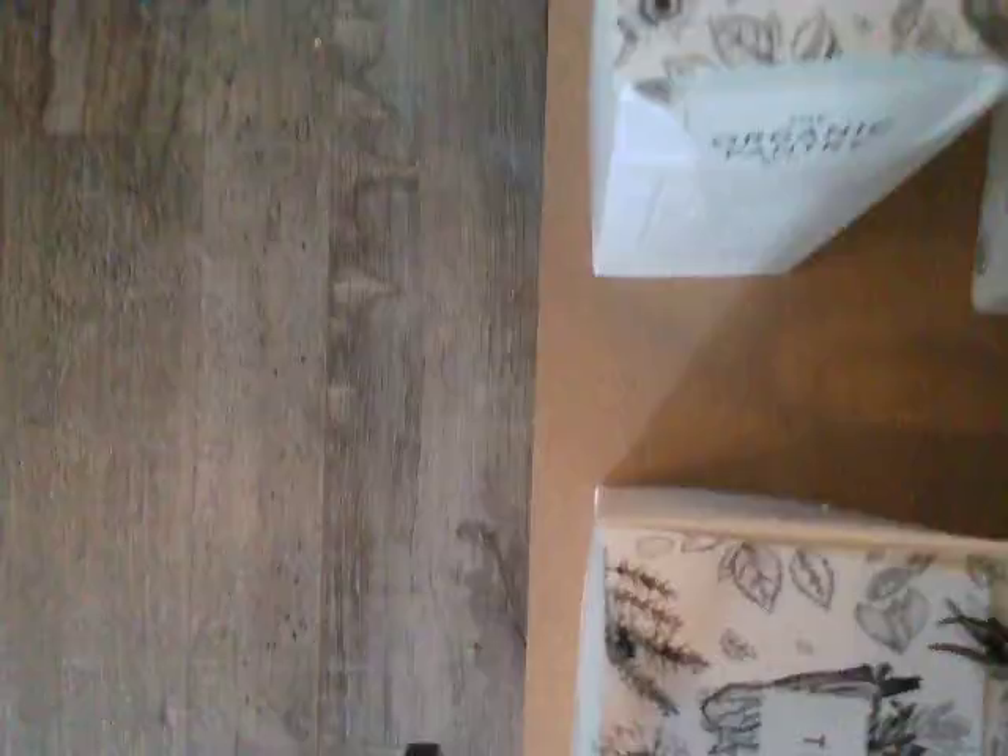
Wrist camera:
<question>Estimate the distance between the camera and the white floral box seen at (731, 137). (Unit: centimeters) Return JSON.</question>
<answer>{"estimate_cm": 16.2}</answer>
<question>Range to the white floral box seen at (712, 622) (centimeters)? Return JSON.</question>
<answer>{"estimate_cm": 13.8}</answer>
